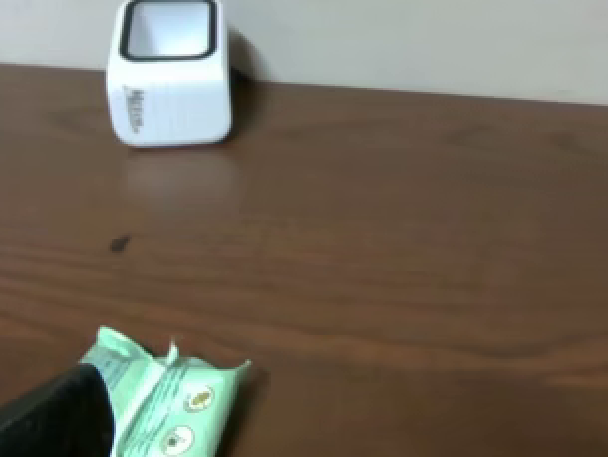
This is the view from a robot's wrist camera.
viewer distance to the surface at (x=38, y=434) (mm): 90
the surface at (x=20, y=450) camera distance (mm): 87
greater camera distance (the surface at (x=174, y=8), the surface at (x=126, y=240)): surface at (x=174, y=8)
